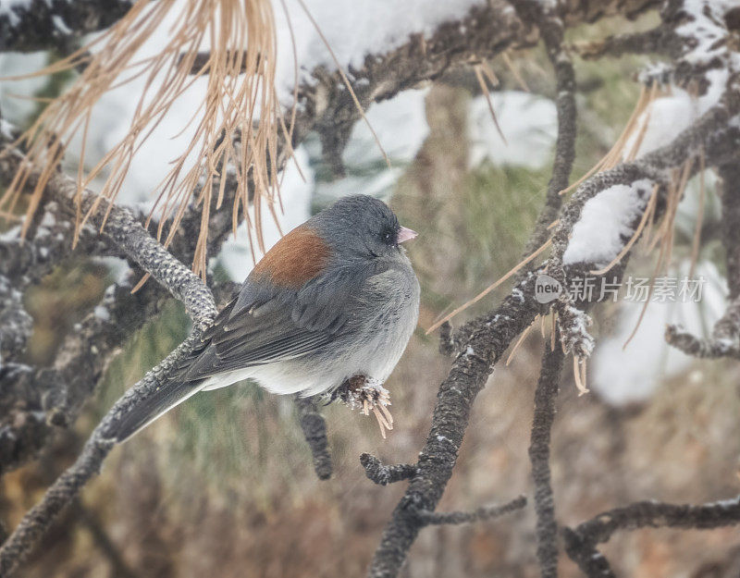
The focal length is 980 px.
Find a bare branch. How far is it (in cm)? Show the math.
Location: (473, 514)
Opposite edges: (421, 521), (525, 505)
Apparent size = √((525 - 421)² + (521 - 505)²) = 105 px
Real size ≈ 4.3 cm
Depth = focal length × real size / apparent size = 980 × 4.3 / 105 = 40.1 cm
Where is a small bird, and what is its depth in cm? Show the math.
Location: (308, 317)
Opposite edges: (117, 439), (413, 237)
Apparent size = √((413 - 117)² + (439 - 237)²) = 358 px
Real size ≈ 14.8 cm
Depth = focal length × real size / apparent size = 980 × 14.8 / 358 = 40.5 cm
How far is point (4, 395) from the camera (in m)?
0.404
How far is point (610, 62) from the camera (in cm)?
46.8
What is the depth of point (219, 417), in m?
0.417
